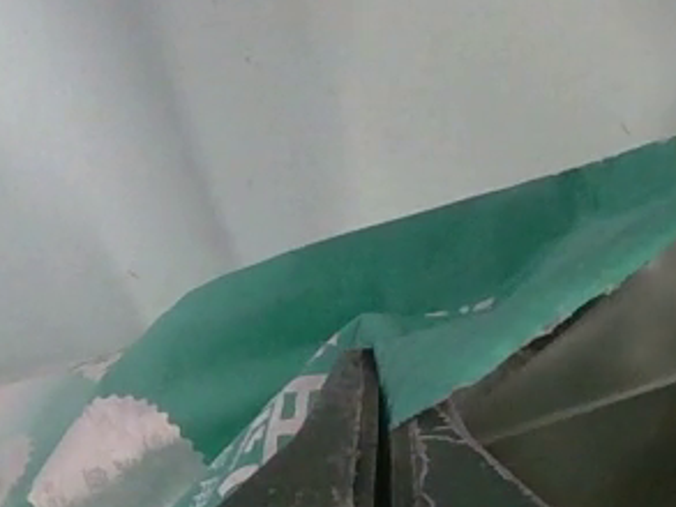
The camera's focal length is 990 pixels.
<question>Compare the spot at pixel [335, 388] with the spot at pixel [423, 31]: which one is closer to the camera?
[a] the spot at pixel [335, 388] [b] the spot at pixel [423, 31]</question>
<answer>[a]</answer>
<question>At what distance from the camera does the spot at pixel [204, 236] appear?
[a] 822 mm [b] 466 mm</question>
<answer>[b]</answer>
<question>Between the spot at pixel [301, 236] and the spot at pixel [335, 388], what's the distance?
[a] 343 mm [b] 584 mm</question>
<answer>[a]</answer>
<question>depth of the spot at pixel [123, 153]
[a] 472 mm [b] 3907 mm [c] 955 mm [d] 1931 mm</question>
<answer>[a]</answer>
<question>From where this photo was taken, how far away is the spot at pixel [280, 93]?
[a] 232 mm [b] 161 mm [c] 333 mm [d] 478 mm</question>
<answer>[d]</answer>
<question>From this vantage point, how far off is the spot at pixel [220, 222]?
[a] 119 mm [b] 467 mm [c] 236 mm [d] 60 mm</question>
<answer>[b]</answer>
